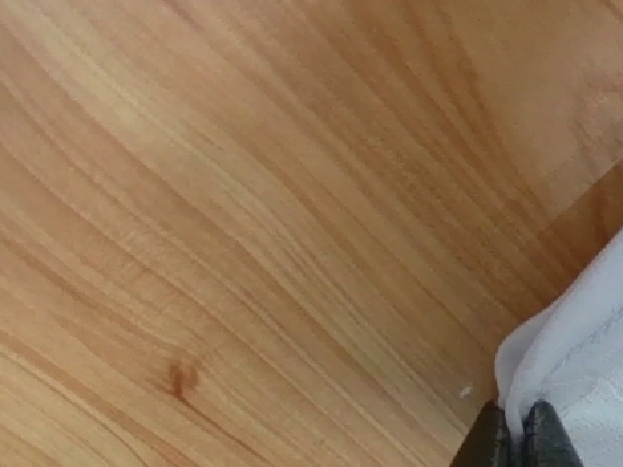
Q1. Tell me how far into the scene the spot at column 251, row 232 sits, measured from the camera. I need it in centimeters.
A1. The spot at column 251, row 232 sits about 13.3cm away.

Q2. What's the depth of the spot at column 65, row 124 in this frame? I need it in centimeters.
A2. The depth is 12.7cm.

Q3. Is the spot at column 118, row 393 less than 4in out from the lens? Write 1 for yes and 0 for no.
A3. 0

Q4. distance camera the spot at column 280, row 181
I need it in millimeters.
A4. That's 128mm.

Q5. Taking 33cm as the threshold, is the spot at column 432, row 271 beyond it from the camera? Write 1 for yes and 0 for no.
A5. 0

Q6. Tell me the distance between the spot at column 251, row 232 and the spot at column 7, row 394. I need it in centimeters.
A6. About 5.1cm apart.

